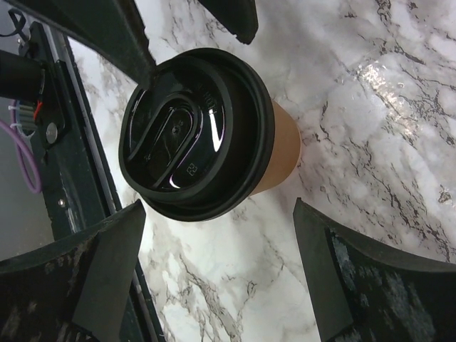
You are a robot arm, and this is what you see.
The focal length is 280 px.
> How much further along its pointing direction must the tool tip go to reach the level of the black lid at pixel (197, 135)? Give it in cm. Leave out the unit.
1.2
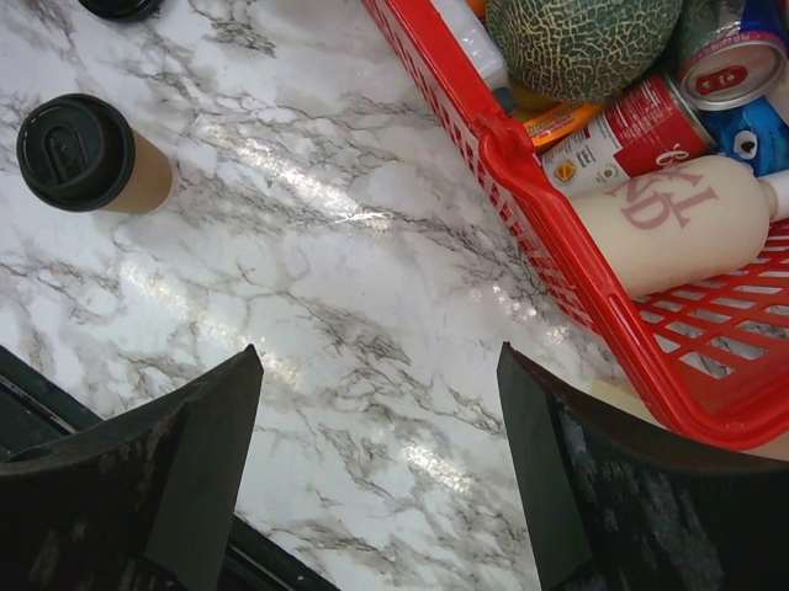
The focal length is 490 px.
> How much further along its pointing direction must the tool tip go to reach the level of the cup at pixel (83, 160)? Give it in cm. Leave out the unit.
22.3
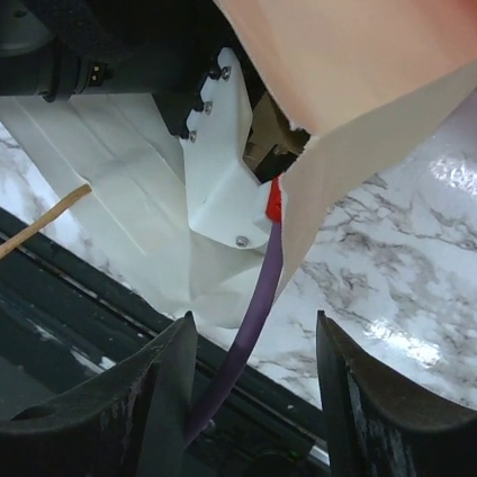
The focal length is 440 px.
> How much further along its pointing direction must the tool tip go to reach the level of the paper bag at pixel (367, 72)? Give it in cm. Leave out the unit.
5.5
